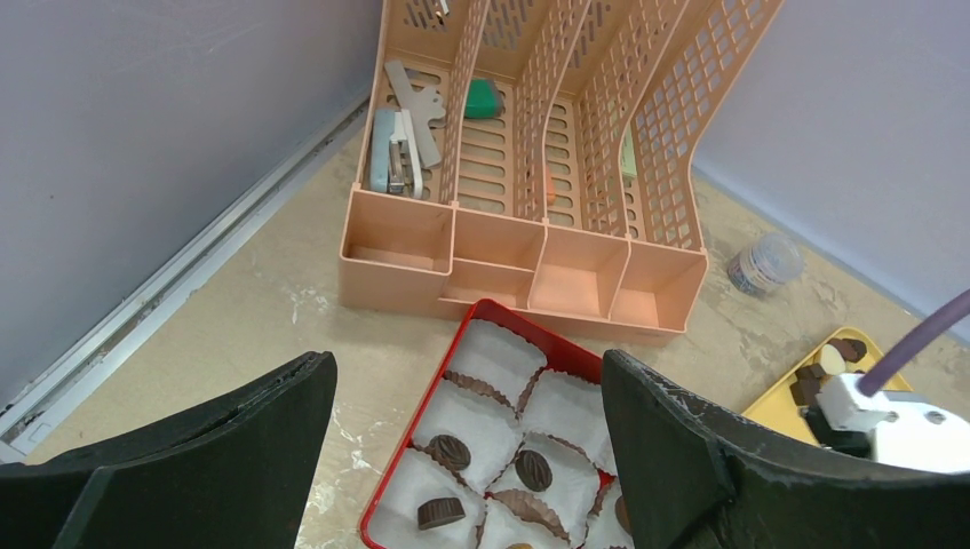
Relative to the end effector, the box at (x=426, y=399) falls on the left.
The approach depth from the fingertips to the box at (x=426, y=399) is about 101 mm.
